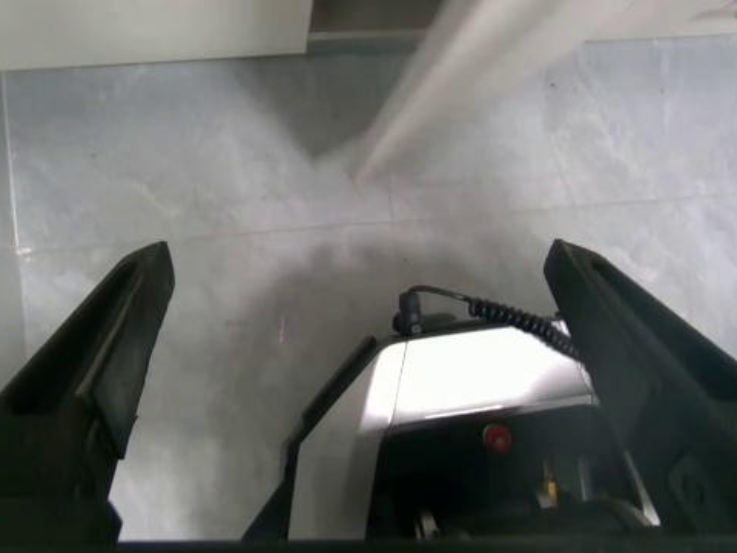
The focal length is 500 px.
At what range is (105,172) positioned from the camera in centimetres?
72.7

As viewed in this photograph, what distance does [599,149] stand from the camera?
883 millimetres

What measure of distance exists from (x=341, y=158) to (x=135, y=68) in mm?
344

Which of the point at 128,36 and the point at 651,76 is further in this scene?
the point at 651,76

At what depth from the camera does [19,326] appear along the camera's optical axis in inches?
27.05

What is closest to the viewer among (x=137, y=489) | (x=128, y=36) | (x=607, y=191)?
(x=128, y=36)

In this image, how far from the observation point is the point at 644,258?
2.926 ft

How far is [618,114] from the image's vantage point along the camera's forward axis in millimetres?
894

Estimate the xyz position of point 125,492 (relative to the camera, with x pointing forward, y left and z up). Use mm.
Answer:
(721, 370, -328)

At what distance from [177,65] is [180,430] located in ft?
1.849

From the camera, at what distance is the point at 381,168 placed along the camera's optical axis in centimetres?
81.0

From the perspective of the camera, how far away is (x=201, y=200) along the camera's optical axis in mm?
755

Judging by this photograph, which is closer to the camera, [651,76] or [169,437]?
[169,437]

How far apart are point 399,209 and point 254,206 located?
0.232 meters

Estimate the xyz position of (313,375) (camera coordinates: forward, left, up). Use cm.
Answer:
(78.1, 8.8, -15.6)

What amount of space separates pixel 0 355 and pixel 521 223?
809 millimetres

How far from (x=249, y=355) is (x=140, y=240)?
241 mm

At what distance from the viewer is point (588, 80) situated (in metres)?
0.884

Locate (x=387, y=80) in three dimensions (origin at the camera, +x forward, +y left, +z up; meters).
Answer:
(0.813, -0.028, 0.315)

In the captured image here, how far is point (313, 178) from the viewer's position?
0.789 metres

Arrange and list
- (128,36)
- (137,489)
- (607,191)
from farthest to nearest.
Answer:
1. (607,191)
2. (137,489)
3. (128,36)

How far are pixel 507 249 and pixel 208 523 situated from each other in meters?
0.646

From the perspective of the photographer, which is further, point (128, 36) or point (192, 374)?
point (192, 374)
